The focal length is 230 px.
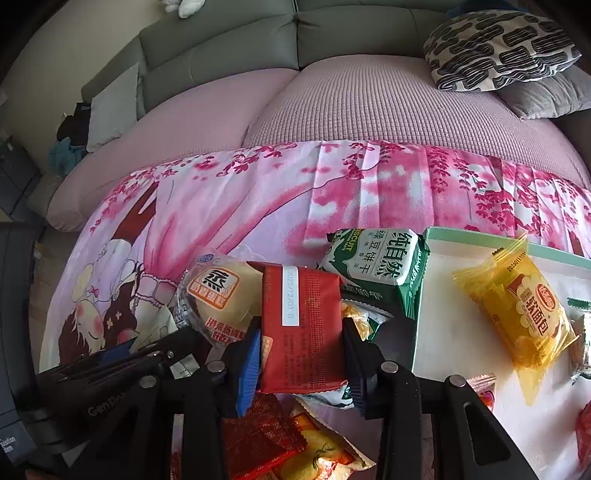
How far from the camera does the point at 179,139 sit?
43.6cm

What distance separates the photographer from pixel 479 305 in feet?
0.388

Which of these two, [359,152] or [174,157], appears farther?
[174,157]

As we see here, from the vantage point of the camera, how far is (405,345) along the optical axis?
13.2 centimetres

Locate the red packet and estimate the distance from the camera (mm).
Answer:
(301,320), 103 mm

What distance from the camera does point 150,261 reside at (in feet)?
0.742

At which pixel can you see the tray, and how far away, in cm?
[440, 335], 12.7 cm

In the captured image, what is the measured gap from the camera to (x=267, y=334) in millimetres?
98

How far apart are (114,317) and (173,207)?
155 mm

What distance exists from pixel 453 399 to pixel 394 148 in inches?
10.41

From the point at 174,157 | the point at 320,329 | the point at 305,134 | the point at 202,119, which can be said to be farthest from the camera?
the point at 202,119

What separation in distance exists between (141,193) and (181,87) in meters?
0.734

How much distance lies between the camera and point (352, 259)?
0.465ft

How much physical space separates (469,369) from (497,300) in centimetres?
5.2

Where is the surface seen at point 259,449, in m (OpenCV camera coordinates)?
(-0.021, 0.117, 0.091)

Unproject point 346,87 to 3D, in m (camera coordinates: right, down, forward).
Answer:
(0.093, -0.289, 0.362)

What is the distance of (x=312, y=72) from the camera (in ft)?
1.654

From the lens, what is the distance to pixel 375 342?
0.454 feet

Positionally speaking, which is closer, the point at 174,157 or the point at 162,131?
the point at 174,157
